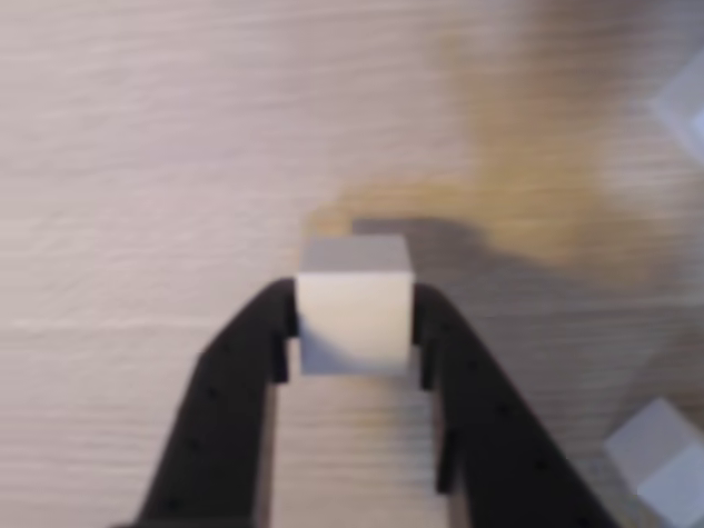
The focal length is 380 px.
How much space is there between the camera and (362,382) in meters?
0.144

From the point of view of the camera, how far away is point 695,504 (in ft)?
0.375

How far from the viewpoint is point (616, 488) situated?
0.137 metres

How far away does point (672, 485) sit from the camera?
4.50 inches

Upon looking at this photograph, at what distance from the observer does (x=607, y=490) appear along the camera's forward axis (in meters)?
0.137

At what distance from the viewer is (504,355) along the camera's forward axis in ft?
0.436

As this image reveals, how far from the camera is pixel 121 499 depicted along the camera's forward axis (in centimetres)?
15.0

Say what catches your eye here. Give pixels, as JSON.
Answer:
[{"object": "white block", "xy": [353, 308]}, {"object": "pale wooden tabletop", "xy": [164, 130]}]
